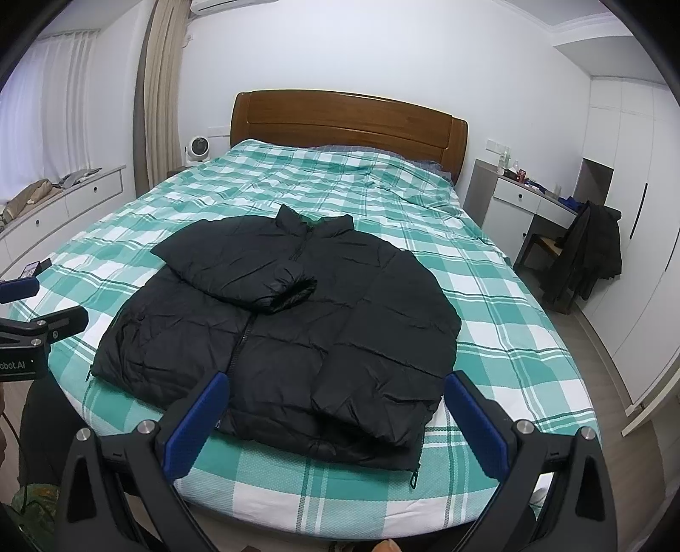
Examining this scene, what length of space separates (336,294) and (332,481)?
11.26 inches

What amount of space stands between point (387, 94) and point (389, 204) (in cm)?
116.0

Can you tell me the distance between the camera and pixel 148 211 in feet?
2.375

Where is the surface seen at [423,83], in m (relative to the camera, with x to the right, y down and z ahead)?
(0.653, -1.561, 1.397)

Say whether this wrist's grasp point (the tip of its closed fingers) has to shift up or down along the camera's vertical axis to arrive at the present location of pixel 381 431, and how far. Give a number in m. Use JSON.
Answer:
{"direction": "down", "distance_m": 0.090}

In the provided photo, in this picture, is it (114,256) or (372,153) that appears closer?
(114,256)

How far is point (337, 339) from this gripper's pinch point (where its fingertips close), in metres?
0.188

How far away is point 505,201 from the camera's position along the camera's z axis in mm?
1427

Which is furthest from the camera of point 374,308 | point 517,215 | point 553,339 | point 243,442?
point 517,215

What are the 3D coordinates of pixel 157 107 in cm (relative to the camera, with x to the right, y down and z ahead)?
(-153.4, -160.8, 141.7)

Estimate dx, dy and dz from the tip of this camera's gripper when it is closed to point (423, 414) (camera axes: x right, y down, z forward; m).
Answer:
(0.089, 0.088, 0.108)

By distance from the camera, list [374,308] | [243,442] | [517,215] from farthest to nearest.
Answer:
[517,215]
[374,308]
[243,442]

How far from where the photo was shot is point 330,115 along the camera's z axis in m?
1.587

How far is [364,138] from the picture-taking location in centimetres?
164.0

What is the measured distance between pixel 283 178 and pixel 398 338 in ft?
3.839

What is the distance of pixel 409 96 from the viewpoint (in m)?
1.478

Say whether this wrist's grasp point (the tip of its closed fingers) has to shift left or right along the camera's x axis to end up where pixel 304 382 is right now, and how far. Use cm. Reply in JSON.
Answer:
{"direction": "left", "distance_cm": 3.6}

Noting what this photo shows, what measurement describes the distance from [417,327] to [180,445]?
1.089 feet

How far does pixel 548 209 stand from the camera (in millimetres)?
1365

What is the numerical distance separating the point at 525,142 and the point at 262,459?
8.225 ft

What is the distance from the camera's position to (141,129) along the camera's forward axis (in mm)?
1419

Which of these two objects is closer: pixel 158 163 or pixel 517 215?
pixel 517 215

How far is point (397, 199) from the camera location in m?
1.206

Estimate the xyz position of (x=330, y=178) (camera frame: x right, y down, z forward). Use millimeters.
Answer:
(-26, -643, 1372)

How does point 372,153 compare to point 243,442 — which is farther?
point 372,153

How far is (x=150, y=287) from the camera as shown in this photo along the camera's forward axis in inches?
15.50

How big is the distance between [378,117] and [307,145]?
0.561 meters
